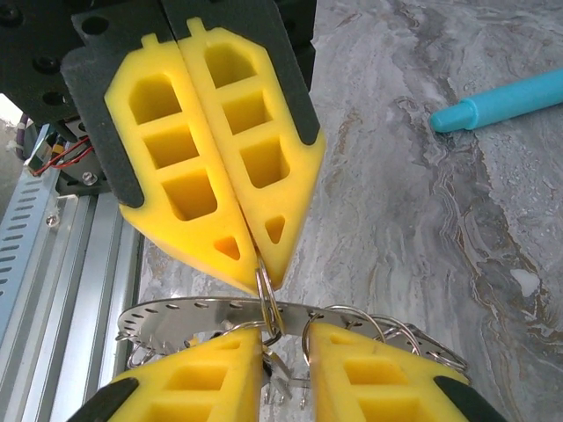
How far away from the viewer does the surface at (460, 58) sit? 41.4 cm
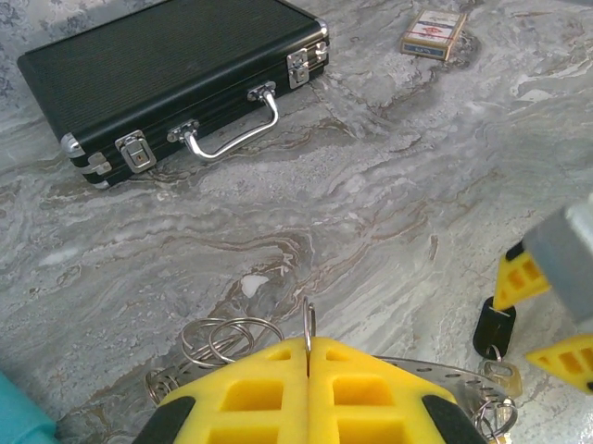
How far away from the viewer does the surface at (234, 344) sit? 26.1 cm
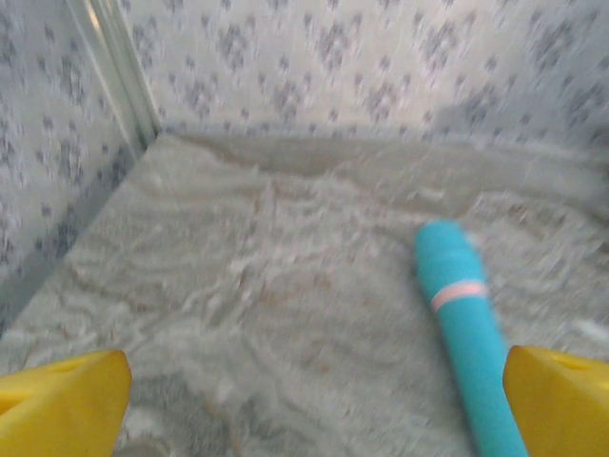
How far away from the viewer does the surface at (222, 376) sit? 25.0 cm
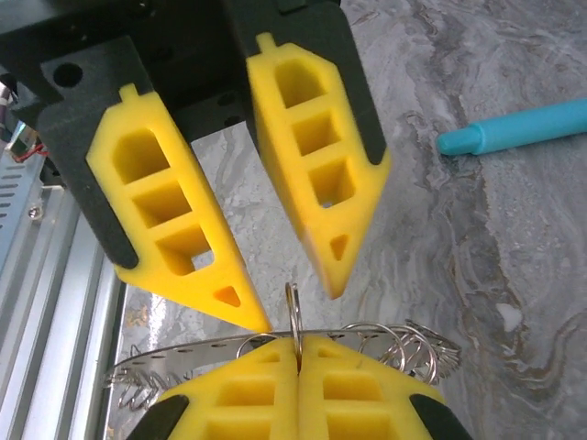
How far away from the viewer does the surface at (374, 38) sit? 45.4 cm
